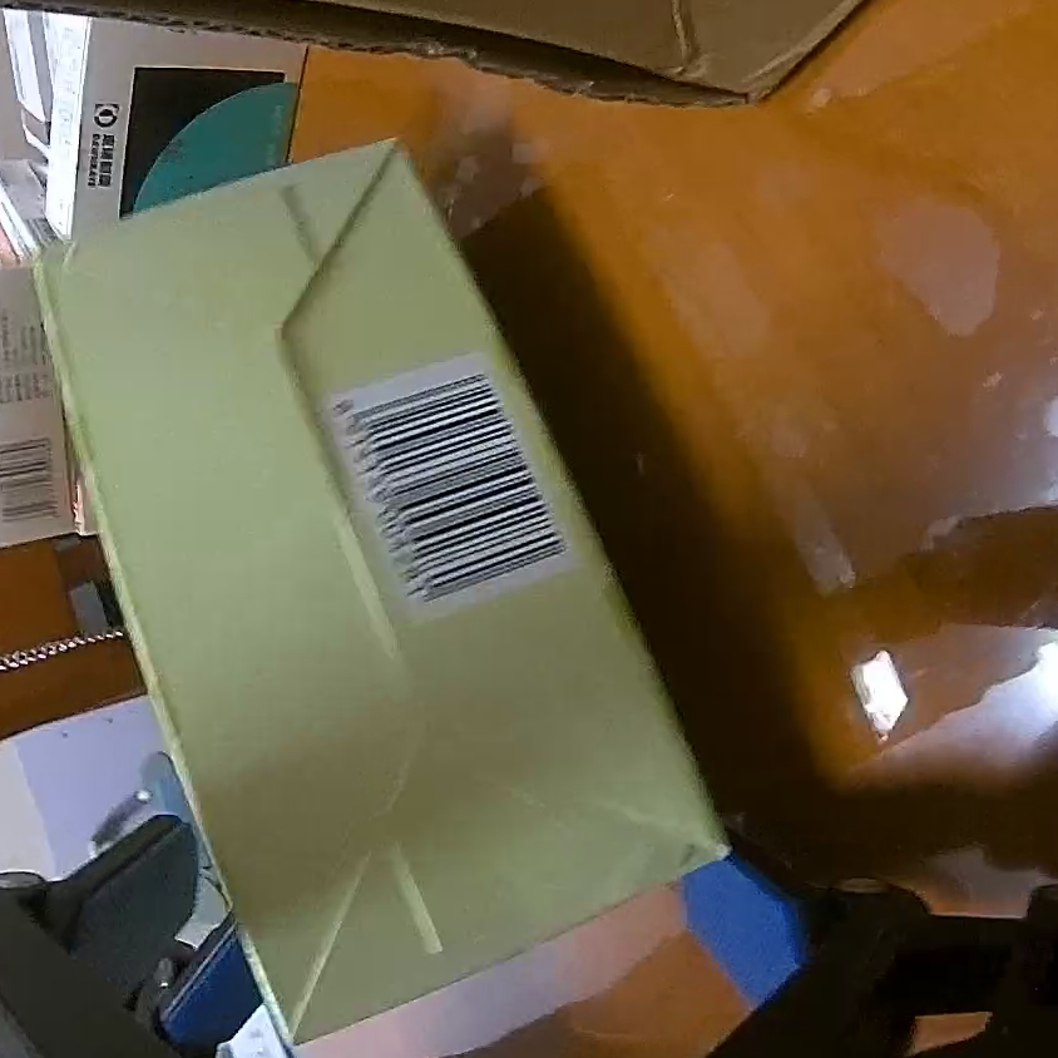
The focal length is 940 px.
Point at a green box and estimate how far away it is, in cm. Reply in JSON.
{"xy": [375, 560], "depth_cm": 12.2}
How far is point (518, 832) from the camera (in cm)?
11.6
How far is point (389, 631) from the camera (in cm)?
12.0
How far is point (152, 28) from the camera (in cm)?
18.6
